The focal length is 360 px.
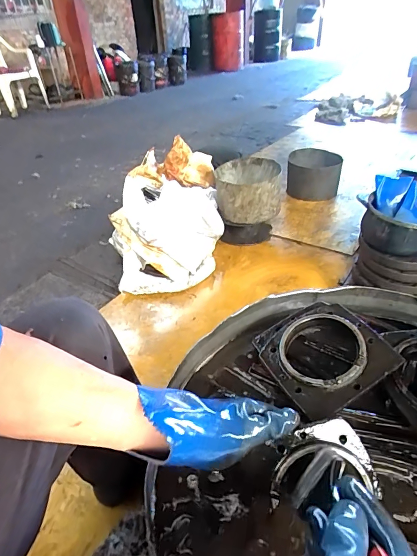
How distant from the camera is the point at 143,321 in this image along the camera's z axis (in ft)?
4.107

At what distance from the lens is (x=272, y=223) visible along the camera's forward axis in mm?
1768

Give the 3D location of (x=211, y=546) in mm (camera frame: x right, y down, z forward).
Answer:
(3, 302, 400)

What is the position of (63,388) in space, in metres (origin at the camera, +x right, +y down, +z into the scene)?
(-0.151, 0.116, 0.371)

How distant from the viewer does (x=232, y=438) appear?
1.294 feet

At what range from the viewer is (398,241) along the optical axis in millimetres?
1050

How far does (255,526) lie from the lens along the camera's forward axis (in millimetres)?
401

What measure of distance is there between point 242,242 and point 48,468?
4.510 ft

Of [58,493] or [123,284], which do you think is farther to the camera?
[123,284]

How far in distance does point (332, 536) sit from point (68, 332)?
0.355m

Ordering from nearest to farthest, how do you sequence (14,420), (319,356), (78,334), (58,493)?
(14,420)
(78,334)
(319,356)
(58,493)

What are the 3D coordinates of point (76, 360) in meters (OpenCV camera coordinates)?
(-0.148, 0.092, 0.400)

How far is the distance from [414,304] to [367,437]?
0.269m

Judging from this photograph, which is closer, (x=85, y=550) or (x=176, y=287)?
(x=85, y=550)

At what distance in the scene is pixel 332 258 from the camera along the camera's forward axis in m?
1.415

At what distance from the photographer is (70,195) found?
2171 mm

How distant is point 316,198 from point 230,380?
1553mm

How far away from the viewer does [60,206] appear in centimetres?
207.2

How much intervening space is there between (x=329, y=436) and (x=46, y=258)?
1.518 meters

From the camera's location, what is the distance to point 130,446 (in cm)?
38.1

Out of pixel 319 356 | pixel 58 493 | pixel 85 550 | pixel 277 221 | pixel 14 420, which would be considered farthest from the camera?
pixel 277 221

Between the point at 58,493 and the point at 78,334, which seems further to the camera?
the point at 58,493

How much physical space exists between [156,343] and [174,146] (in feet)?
2.933
